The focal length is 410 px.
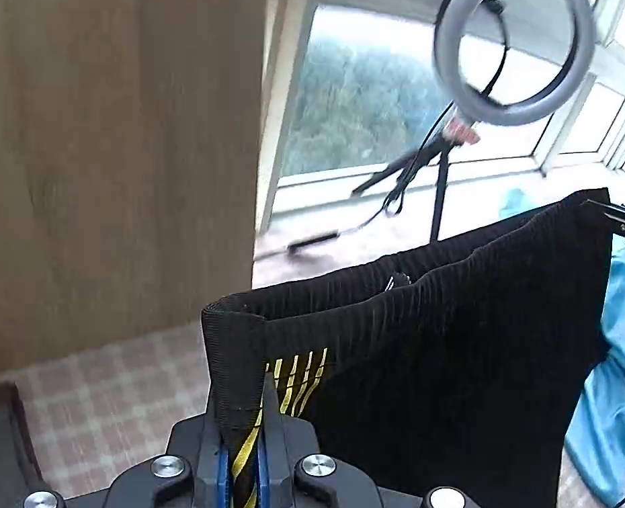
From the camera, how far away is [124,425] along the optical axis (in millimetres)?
352

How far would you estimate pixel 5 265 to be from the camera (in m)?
0.30

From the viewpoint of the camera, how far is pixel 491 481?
26.6cm

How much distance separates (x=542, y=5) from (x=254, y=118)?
2.033 ft

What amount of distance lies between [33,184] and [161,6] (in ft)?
0.60

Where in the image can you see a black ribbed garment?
(452, 351)

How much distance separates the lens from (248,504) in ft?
0.28

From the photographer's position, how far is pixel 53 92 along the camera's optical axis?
0.26 m

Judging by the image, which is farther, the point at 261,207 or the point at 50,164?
the point at 261,207

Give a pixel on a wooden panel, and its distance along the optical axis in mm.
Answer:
(2, 144), 252 mm

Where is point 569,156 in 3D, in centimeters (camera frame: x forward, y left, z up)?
(121.1, -90.8, 33.9)

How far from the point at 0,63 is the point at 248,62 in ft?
0.70

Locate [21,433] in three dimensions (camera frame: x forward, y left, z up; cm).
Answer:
(27.4, 25.3, -16.1)

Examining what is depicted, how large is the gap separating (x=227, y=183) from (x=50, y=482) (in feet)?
1.13

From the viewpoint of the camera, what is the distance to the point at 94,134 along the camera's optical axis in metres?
0.30

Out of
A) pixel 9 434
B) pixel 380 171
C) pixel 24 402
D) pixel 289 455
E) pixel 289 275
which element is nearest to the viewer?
pixel 289 455

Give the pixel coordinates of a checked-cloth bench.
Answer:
(109,404)

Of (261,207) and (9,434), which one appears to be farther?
(261,207)

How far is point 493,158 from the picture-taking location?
952mm

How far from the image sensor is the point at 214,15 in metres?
0.30
